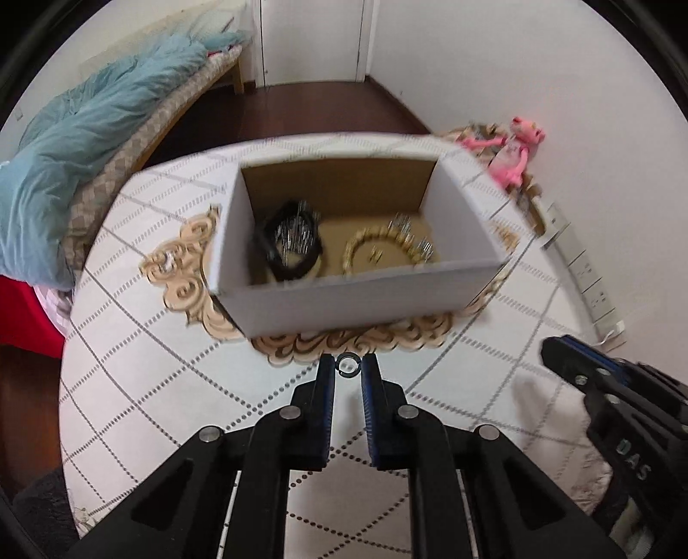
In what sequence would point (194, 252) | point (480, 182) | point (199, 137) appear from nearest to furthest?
point (194, 252), point (480, 182), point (199, 137)

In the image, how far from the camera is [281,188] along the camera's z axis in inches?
8.33

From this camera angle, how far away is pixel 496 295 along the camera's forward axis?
8.73 inches

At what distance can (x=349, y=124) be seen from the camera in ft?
4.147

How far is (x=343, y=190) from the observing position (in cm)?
22.6

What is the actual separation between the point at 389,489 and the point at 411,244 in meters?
0.204

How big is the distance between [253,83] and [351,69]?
84.8 cm

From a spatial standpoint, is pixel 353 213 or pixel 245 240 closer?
pixel 245 240

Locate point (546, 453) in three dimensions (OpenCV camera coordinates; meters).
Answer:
(0.174, 0.139, 0.146)

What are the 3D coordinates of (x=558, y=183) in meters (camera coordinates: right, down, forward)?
(0.608, -0.309, 0.522)

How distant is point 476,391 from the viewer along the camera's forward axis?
17.7cm

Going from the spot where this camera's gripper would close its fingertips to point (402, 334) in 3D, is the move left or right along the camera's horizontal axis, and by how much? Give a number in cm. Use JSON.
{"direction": "right", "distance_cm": 4.3}

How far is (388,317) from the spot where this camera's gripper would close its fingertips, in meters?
0.070

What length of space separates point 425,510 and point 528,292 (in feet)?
0.852

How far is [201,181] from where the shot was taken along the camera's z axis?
279 mm

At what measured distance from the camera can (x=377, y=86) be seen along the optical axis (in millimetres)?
1607

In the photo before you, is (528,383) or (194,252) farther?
(194,252)

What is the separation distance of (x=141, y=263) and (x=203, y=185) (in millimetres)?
125

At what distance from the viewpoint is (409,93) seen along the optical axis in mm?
1228

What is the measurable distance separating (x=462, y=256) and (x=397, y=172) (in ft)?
0.307

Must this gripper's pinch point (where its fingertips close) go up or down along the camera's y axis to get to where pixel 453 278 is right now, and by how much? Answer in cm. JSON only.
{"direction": "up", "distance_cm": 4.3}

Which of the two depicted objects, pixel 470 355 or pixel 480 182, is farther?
pixel 480 182

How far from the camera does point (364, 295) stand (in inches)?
6.08

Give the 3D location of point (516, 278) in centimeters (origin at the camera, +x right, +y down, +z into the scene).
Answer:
(17.8, -1.4, 23.4)

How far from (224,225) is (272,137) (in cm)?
129.0

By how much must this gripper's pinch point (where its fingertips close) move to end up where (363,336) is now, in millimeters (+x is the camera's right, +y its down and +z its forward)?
(13, -2, 65)

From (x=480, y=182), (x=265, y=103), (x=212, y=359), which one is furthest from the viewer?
(x=265, y=103)
